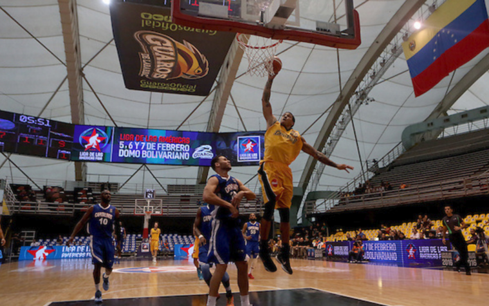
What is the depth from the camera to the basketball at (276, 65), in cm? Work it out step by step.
Edges: (275, 56), (275, 74)
Real span across the view: about 23.9 cm
Apparent span = 74 - 56 = 18 px
Focal length: about 380 px
Distance from the camera = focal length * real span / apparent span = 380 * 23.9 / 18 = 504.6 cm
